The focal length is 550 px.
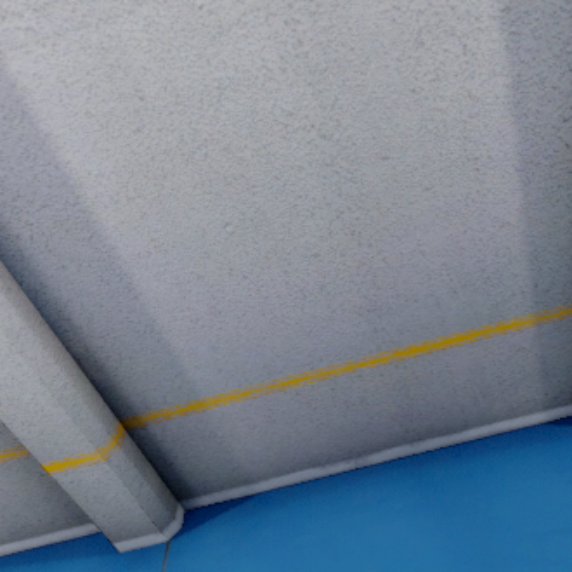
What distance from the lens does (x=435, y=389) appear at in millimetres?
3863

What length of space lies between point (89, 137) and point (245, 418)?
2136mm

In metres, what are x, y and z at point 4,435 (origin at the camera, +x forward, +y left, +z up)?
(4.16, 1.87, -1.02)

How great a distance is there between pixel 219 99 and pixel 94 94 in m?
0.59

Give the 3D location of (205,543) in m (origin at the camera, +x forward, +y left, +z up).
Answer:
(4.32, 0.56, -1.91)

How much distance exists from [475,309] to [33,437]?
2933 mm

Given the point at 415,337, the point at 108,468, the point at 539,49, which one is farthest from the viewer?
the point at 108,468

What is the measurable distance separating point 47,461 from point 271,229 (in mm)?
2207

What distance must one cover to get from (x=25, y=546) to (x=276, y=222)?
361 cm

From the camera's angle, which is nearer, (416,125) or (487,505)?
(416,125)

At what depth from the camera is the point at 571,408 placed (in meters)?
3.95

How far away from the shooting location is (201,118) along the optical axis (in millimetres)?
2847

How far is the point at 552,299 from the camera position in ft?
11.2

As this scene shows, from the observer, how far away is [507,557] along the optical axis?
3.39 m

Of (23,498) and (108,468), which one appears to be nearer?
(108,468)

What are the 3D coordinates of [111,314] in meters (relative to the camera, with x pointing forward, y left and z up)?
(3.55, 1.02, -0.17)

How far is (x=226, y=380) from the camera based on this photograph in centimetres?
384

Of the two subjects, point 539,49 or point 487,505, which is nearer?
point 539,49

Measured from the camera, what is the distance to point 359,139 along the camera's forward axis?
287 centimetres

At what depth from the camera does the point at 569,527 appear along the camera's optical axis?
11.1 ft

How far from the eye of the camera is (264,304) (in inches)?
137

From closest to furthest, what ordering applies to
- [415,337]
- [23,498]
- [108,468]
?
[415,337]
[108,468]
[23,498]

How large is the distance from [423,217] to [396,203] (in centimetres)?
19
